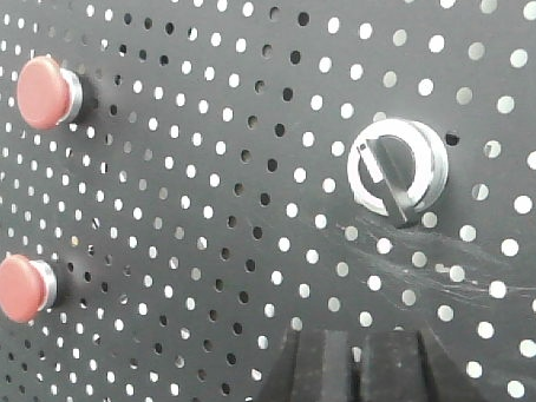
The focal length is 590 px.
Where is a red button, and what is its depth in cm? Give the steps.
Pixel: (44, 99)
Endpoints: (43, 57), (43, 129)
Apparent span = 129 - 57 = 72 px
Real span ≈ 3.9 cm
Depth = focal length × real span / apparent span = 590 × 3.9 / 72 = 32.0 cm
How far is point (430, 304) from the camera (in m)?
0.235
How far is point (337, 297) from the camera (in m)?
0.257
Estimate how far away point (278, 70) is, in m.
0.263
